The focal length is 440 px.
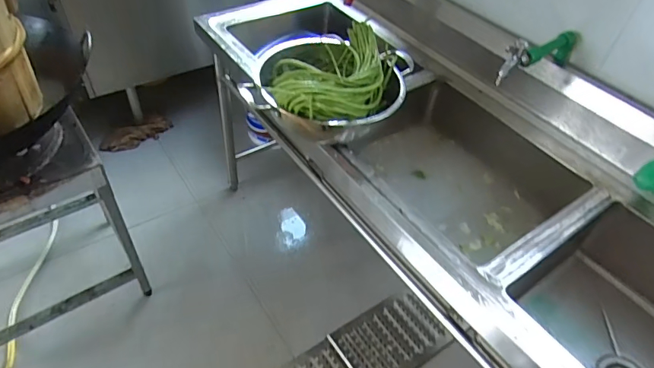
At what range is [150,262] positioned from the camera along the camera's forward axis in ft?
5.159

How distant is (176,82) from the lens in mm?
2033

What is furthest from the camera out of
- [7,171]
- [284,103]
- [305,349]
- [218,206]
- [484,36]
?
[218,206]

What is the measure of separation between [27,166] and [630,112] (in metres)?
1.327

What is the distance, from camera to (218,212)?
1.774 metres

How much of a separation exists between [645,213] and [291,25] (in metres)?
1.119

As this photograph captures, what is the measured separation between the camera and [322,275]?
1570 mm

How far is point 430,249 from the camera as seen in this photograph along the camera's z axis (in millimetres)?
804

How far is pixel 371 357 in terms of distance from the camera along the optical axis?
1.399 m

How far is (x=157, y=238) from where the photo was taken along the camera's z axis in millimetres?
1669

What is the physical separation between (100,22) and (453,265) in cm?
162.3

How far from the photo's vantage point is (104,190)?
1.122m

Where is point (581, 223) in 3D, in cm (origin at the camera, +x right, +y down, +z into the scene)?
(51.0, 8.0, 88.1)

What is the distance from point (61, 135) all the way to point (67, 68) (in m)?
0.166

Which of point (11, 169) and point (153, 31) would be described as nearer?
point (11, 169)

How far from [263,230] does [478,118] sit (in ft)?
3.241

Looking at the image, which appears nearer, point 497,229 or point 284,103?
point 284,103

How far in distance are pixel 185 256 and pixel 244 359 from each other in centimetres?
43.8

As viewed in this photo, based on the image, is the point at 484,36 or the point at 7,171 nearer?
the point at 7,171

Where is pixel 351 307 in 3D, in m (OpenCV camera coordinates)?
(0.087, 0.433, 1.541)

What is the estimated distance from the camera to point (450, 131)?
1234mm

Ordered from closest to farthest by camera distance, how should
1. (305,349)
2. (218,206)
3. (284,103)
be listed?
(284,103) → (305,349) → (218,206)

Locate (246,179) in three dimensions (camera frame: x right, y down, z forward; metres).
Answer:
(-0.337, -0.017, 1.828)
